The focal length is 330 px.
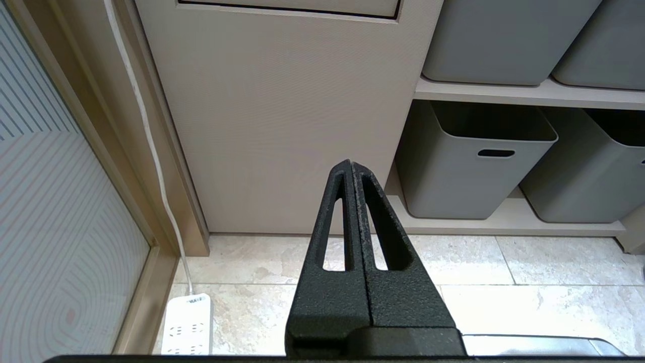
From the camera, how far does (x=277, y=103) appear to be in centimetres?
54.7

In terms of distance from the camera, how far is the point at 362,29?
45.9 cm

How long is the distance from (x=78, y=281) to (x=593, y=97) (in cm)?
90.0

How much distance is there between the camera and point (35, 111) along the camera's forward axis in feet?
1.245

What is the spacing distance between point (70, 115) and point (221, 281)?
1.582ft

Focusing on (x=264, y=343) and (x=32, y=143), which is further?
(x=264, y=343)

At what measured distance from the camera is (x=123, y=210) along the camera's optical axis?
0.580 m

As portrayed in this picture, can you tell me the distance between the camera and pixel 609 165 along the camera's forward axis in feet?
2.331

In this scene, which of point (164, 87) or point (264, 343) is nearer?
point (164, 87)

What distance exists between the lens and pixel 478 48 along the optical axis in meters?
0.523

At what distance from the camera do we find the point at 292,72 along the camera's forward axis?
1.655 feet

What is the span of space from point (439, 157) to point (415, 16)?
33.0cm

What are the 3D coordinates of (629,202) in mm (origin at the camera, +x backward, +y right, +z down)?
(-823, 780, 42)

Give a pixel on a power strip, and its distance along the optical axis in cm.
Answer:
(186, 324), 68.6 cm

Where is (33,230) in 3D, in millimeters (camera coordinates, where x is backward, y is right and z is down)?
(-387, -341, 52)

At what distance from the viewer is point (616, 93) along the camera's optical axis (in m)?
0.596

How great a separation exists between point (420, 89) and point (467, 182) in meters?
0.304
